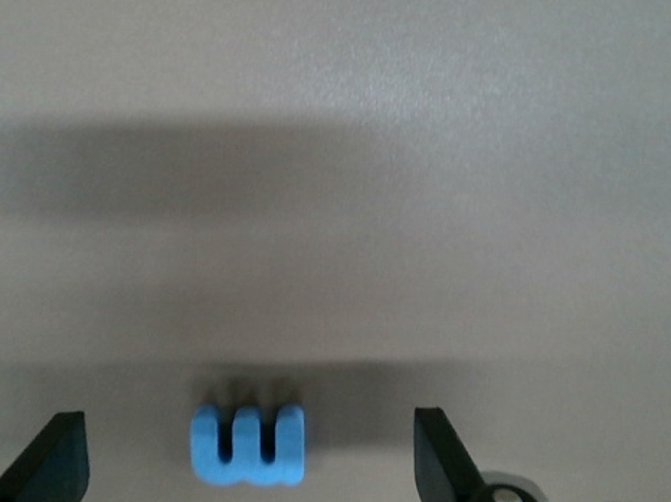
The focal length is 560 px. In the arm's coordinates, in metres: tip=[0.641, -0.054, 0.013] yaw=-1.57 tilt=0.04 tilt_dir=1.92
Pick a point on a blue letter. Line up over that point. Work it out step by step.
Blue letter: pixel (244, 445)
Where the gripper would land: (255, 393)
Gap right in the picture ≈ -0.003 m
Gap up in the picture ≈ -0.014 m
Picture right, in the arm's axes = (cos(yaw), sin(yaw)) = (cos(-1.57), sin(-1.57)) = (0.001, -1.000)
Picture up, in the arm's axes = (-sin(yaw), cos(yaw)) = (1.000, 0.001)
Move = gap right · picture right + gap up · picture up = -0.003 · (0.001, -1.000) + (-0.014) · (1.000, 0.001) = (-0.014, 0.003) m
Target = tip + move = (0.641, -0.054) + (-0.014, 0.003) = (0.627, -0.051) m
Length of the move = √((-0.014)² + 0.003²) = 0.014 m
Lined up already (within 0.02 m)? 0.014 < 0.02, so yes
